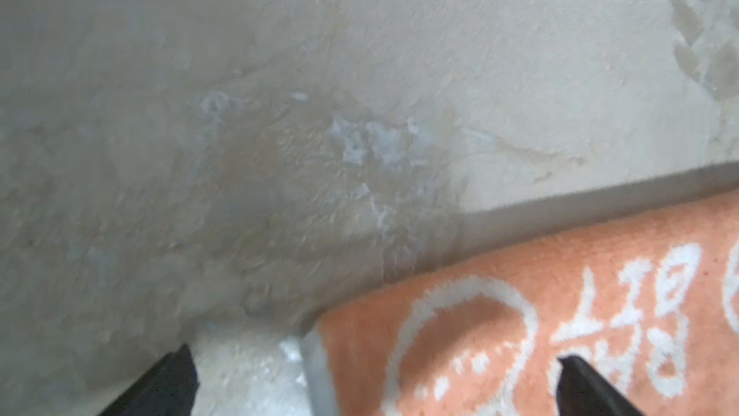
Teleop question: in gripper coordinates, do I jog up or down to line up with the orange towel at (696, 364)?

down

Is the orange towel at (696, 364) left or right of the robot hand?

right

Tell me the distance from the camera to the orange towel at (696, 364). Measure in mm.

137 millimeters

